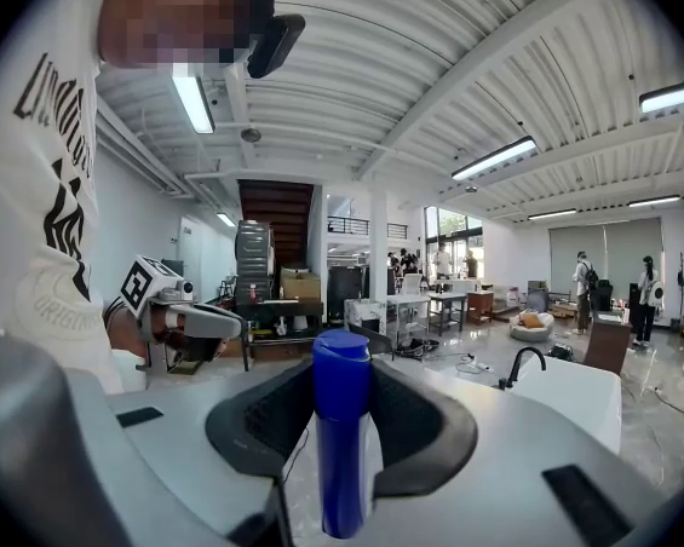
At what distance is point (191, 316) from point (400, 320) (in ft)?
11.35

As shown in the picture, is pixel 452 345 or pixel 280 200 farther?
pixel 280 200

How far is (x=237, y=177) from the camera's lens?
7.749 feet

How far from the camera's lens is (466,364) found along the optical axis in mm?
2064

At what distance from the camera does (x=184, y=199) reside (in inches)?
114.25

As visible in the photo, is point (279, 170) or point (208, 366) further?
point (279, 170)

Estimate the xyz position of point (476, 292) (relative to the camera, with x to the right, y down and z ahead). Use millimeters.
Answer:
(3311, 476, 3919)

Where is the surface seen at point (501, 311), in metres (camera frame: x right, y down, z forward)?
(4.428, 1.080, 4.083)

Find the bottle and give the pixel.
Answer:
[343, 444]

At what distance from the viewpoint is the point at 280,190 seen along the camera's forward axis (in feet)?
9.97

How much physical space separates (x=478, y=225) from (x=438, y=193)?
260.9 cm

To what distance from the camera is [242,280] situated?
2.53 meters

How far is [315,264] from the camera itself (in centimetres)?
330.8

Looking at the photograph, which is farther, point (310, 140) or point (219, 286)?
point (219, 286)

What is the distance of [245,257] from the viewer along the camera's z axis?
253.0cm

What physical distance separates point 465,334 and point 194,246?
6.12 metres

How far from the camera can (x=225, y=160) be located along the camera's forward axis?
218.1 cm

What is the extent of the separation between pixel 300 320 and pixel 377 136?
2833mm
